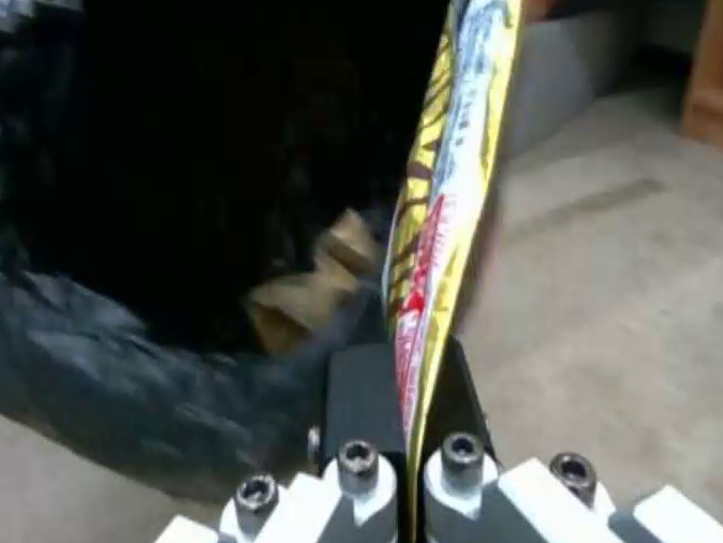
estimated depth of the spot at pixel <89, 87> - 11.7 inches
distance between the spot at pixel <699, 118> and the spot at pixel <9, 151> - 45.7 inches
far object the spot at pixel <642, 482> vs the spot at pixel <9, 151> - The spot at pixel <642, 482>
